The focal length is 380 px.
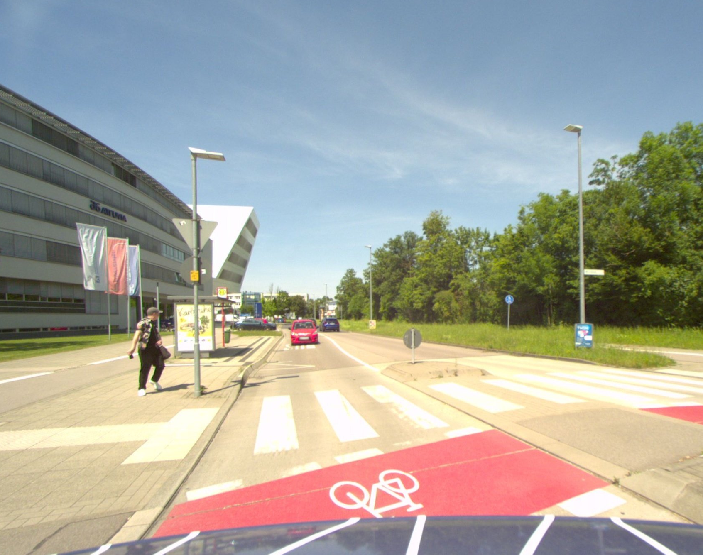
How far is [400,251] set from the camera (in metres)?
69.2

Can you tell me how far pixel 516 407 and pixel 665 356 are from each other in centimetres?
1054

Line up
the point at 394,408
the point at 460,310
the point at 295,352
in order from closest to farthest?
the point at 394,408 → the point at 295,352 → the point at 460,310

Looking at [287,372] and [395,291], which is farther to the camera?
[395,291]

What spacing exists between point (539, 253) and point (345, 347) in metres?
16.6

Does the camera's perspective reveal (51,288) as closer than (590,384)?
No

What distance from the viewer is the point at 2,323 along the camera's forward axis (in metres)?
33.2

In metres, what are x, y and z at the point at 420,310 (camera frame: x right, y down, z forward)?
(11.17, 5.07, 57.47)

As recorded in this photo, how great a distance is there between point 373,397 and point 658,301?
19.8 m

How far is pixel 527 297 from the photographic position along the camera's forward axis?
28032 millimetres

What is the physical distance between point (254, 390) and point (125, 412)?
2.91 m

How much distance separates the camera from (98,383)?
1070 cm

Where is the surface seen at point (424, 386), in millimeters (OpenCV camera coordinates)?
(1779, 2556, 8542)

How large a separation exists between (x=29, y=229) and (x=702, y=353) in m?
44.7

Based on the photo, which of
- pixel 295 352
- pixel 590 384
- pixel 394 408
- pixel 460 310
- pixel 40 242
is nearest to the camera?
pixel 394 408

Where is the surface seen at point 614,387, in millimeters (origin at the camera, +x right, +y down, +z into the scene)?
(6181, 2506, 7626)

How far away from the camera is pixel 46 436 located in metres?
6.16

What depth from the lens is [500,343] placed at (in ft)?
55.8

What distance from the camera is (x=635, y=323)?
20752 millimetres

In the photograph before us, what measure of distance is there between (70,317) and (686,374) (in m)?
44.8

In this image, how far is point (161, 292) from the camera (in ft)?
173

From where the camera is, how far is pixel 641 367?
31.9 feet
